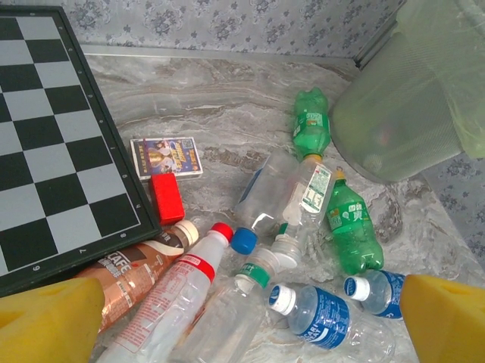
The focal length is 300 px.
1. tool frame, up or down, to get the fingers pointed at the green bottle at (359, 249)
down
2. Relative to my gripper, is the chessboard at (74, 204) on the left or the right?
left
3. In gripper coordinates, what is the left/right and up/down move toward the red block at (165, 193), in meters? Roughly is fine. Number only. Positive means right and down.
[-0.10, 0.10]
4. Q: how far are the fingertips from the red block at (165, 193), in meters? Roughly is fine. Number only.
0.29
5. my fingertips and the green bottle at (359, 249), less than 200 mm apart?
no
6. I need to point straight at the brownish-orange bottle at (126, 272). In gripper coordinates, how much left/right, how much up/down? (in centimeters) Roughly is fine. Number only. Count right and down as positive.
[-12, 13]
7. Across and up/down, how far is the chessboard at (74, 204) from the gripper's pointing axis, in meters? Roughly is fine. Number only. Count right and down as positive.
[-0.18, 0.08]
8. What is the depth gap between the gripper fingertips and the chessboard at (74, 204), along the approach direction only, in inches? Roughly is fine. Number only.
8
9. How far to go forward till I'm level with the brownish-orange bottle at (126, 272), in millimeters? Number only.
148
